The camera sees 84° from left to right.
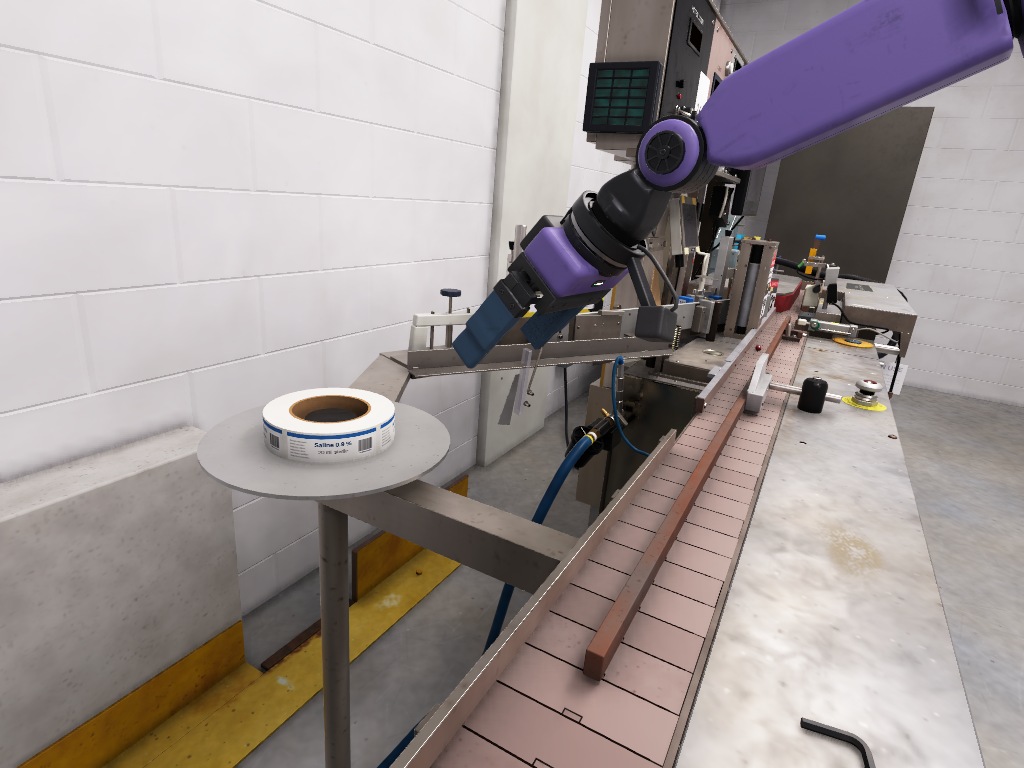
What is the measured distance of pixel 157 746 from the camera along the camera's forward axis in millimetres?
1227

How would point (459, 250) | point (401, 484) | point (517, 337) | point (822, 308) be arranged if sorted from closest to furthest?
point (401, 484)
point (517, 337)
point (822, 308)
point (459, 250)

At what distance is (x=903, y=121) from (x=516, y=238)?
12.609 feet

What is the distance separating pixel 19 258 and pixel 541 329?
3.247ft

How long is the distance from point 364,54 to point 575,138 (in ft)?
4.810

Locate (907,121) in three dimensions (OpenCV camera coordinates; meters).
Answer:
(2.464, -1.635, 3.571)

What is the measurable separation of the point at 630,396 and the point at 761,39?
4.627 m

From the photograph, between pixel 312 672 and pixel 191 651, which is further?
pixel 312 672

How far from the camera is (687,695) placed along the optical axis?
14.09 inches

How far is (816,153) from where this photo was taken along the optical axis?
12.601 feet

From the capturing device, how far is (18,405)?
3.403 ft

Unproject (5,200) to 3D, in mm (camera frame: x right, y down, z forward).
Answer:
(-846, -306, 957)

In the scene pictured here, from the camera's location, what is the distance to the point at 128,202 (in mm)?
1122

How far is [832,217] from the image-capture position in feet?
12.738

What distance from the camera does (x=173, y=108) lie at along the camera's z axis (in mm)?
1156

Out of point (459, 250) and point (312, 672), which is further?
point (459, 250)

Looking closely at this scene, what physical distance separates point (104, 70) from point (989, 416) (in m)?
5.045

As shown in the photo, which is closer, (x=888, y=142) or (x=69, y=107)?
(x=69, y=107)

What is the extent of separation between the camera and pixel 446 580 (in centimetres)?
183.7

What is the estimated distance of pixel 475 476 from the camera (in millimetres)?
2523

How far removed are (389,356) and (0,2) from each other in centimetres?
81.8

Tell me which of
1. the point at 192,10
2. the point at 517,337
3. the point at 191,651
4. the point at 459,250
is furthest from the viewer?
the point at 459,250

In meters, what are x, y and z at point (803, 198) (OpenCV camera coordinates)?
(2.003, -1.274, 3.938)
